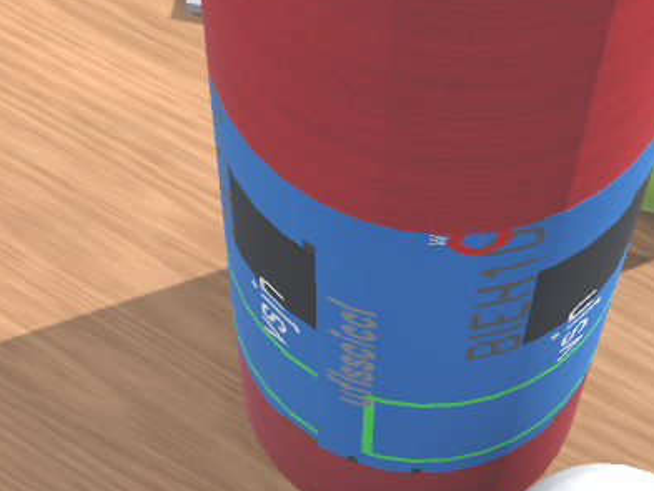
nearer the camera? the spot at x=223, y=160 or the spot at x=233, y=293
spot at x=223, y=160
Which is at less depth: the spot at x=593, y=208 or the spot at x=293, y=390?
spot at x=593, y=208
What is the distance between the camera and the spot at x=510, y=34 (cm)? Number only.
25.4
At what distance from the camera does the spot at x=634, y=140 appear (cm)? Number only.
30.4
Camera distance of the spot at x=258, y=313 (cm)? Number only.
37.7
